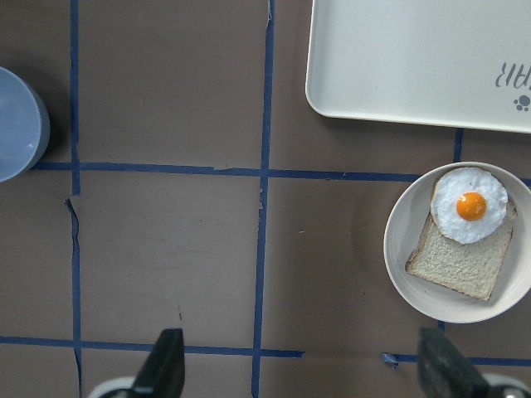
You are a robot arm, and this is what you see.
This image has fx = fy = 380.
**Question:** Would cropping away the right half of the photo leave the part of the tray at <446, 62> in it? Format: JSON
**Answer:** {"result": "no"}

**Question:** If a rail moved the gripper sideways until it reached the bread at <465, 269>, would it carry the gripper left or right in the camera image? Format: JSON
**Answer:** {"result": "right"}

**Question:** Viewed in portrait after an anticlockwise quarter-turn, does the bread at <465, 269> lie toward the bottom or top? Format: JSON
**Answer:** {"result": "top"}

